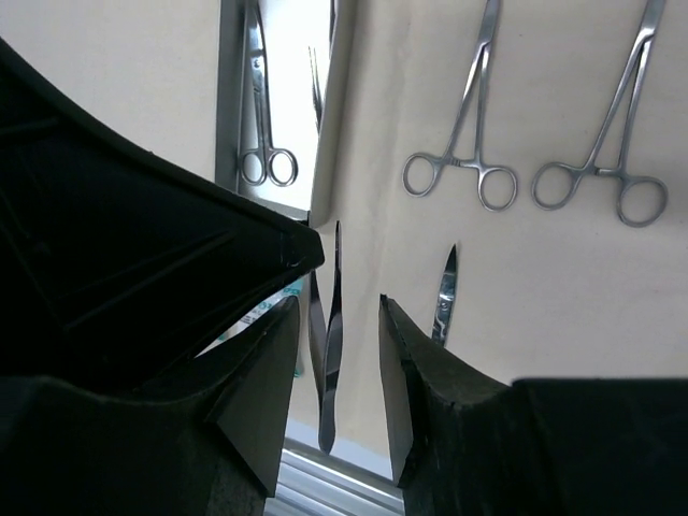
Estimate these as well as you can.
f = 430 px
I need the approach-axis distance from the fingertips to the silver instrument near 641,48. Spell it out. Six inches
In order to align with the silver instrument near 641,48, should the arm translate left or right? Right
